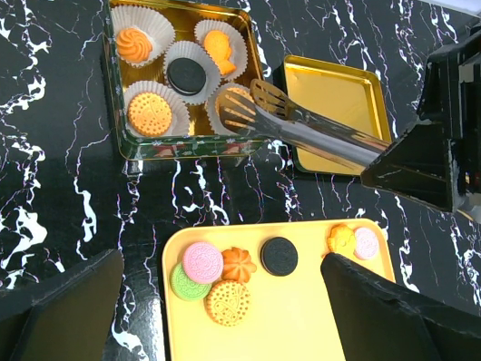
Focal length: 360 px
Suppose something hits the lid on the side opposite the fish-shaped cookie. Does the lid move left or right in the image? Left.
Which would be the incorrect pick if the instruction was 'take the one on the left in this view', the lid or the fish-shaped cookie? The lid.
